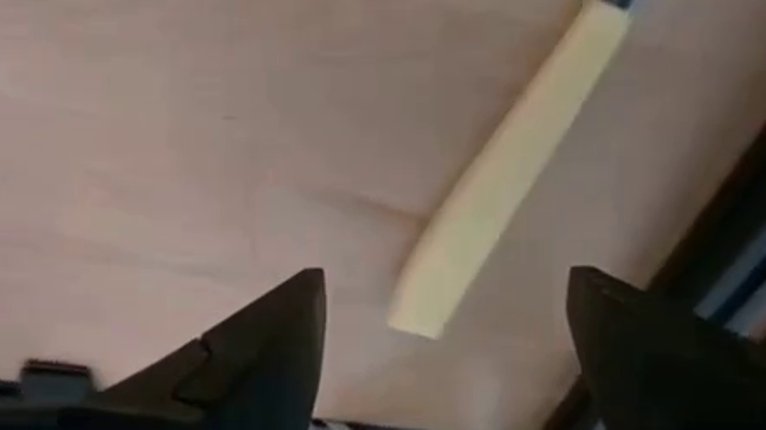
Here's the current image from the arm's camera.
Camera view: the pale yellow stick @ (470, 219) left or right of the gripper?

right

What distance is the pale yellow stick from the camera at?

6.8 in

